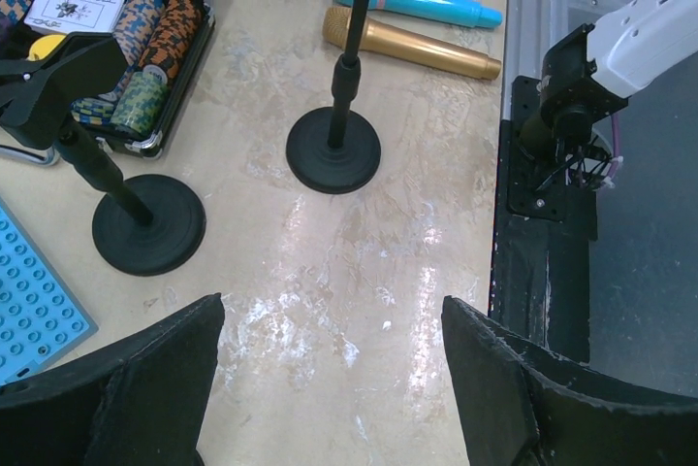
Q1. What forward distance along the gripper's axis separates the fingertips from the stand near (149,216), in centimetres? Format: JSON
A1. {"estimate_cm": 21.3}

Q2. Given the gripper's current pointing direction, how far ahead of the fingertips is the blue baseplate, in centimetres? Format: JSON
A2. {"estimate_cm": 11.1}

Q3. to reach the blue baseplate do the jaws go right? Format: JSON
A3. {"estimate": false}

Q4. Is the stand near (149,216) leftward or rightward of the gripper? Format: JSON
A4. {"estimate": "left"}

